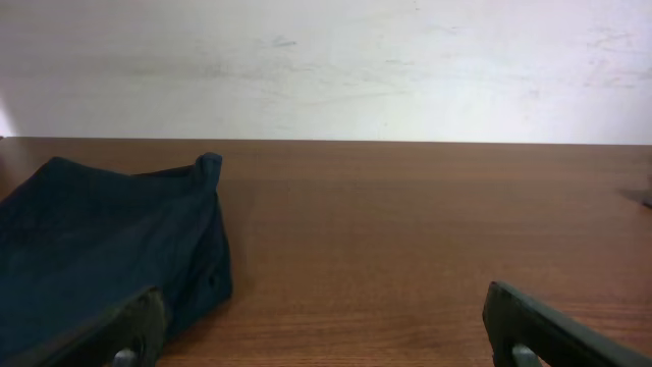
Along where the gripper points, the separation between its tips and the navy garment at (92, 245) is sixteen centimetres.
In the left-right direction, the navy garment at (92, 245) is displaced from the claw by twenty centimetres to the left.
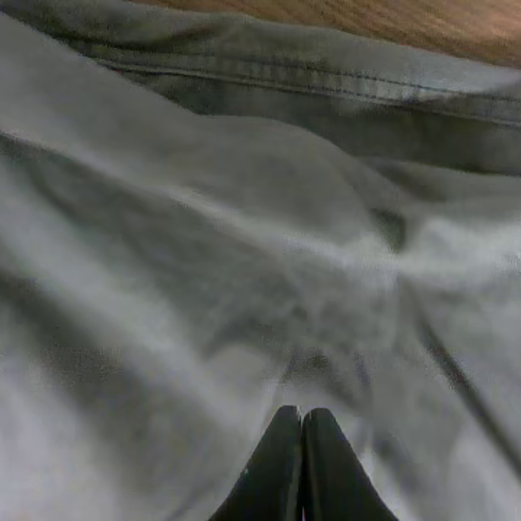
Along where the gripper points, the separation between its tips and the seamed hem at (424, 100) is thirteen centimetres.
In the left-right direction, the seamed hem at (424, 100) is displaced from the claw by five centimetres to the right.
